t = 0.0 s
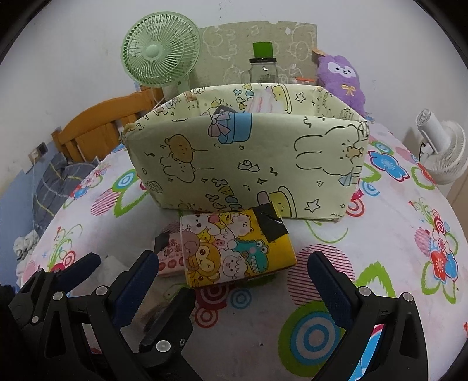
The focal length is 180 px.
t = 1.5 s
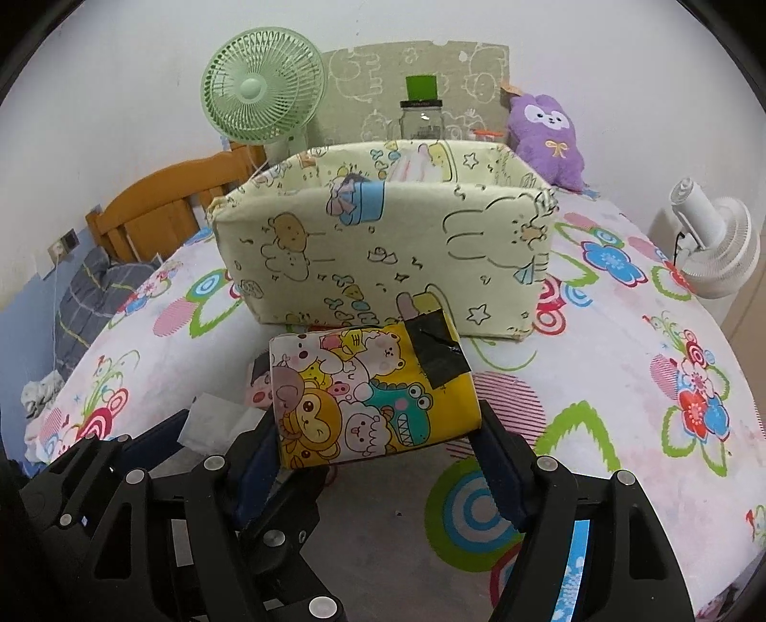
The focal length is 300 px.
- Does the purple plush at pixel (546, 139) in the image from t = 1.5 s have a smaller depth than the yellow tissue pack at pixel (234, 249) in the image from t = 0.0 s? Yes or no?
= No
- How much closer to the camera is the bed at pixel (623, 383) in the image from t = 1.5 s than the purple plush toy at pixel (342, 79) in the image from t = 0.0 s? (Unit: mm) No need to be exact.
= 202
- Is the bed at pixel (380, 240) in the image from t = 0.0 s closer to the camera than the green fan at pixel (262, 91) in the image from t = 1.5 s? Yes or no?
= Yes
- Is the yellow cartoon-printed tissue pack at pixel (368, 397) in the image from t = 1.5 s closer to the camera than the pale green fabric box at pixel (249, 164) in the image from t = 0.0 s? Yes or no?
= Yes
